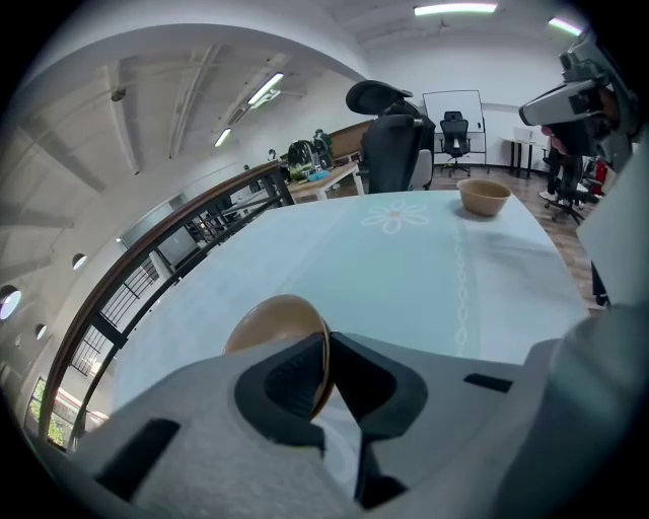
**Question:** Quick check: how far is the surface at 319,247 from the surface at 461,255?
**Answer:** Roughly 10.0 inches

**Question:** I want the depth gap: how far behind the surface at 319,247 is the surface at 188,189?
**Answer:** Roughly 151.8 inches

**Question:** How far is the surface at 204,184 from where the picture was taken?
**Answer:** Roughly 177.6 inches

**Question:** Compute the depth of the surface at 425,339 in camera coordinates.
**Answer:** Roughly 5.0 inches

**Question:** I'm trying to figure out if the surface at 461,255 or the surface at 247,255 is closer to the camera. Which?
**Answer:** The surface at 461,255

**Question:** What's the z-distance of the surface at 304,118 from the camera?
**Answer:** Roughly 135.9 inches

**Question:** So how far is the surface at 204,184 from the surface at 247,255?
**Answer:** Roughly 255.4 inches

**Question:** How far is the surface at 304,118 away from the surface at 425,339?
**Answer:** Roughly 209.5 inches

